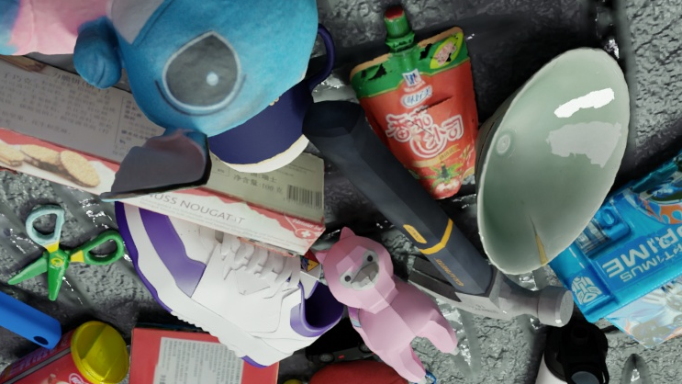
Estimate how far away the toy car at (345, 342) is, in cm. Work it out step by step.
Edge pixels: (313, 364), (358, 333)
Physical size ≈ 5.5 cm
Size in pixels = √((358 - 313)² + (364 - 333)²) = 55 px
Focal length ≈ 840 px
Depth = focal length × physical size / size in pixels = 840 × 5.5 / 55 = 84.0 cm
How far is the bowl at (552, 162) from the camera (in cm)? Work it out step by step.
Edge pixels: (479, 232), (627, 84)
Physical size ≈ 15.8 cm
Size in pixels = √((627 - 479)² + (232 - 84)²) = 209 px
Depth = focal length × physical size / size in pixels = 840 × 15.8 / 209 = 63.5 cm
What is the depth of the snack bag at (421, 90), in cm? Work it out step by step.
Edge pixels: (402, 7), (427, 190)
Physical size ≈ 13.6 cm
Size in pixels = √((427 - 402)² + (190 - 7)²) = 185 px
Depth = focal length × physical size / size in pixels = 840 × 13.6 / 185 = 61.8 cm
